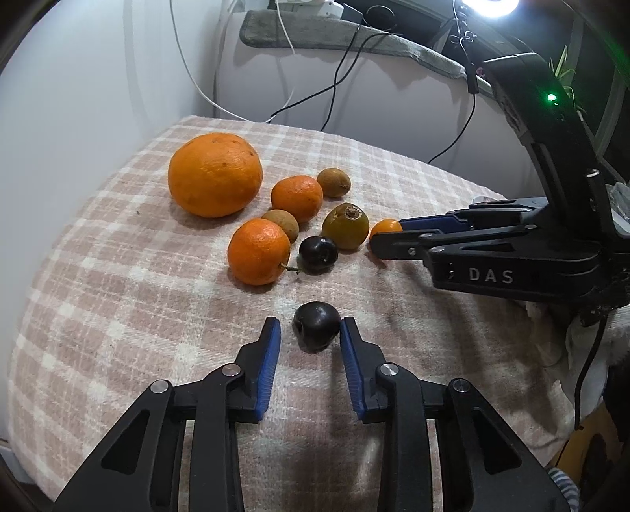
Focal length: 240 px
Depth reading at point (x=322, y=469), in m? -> 0.082 metres
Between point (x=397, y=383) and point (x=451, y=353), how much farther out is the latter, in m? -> 0.067 metres
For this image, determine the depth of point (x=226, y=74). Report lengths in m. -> 0.351 metres
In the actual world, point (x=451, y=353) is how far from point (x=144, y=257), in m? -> 0.213 metres
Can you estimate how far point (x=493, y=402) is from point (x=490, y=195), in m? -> 0.364 metres
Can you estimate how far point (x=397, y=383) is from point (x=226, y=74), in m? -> 0.536 metres
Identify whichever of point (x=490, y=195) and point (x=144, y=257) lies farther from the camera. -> point (x=490, y=195)
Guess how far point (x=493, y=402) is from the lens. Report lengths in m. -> 0.111 metres
